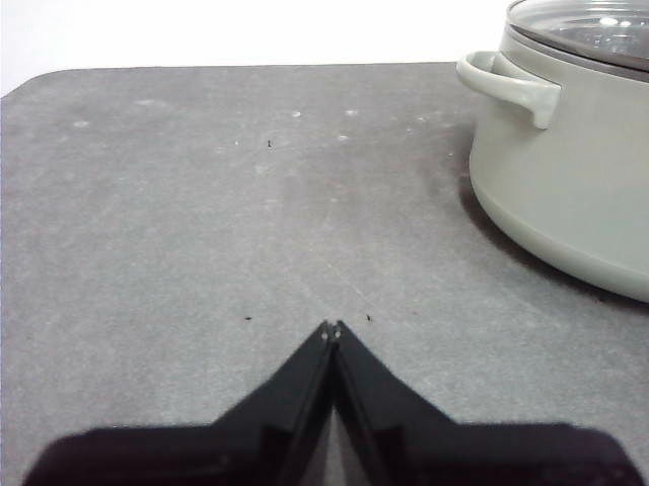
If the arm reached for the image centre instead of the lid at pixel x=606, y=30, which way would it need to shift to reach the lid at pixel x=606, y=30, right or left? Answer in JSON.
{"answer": "right"}
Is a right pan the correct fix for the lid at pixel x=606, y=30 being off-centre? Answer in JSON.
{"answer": "yes"}
